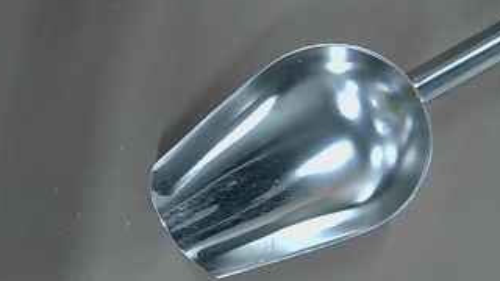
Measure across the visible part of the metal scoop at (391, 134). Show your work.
Actual size ≈ 8.0 cm
Opposite edges: (361, 47), (413, 196)
Apparent size = √((413 - 361)² + (196 - 47)²) = 158 px
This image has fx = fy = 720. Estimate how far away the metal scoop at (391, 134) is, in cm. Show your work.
Distance = focal length · actual size / apparent size = 720 · 8.0 / 158 = 36.5 cm
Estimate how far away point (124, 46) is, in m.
0.398
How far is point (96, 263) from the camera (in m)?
0.405
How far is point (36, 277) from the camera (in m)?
0.406
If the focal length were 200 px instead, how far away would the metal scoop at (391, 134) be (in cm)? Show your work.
Distance = focal length · actual size / apparent size = 200 · 8.0 / 158 = 10.1 cm
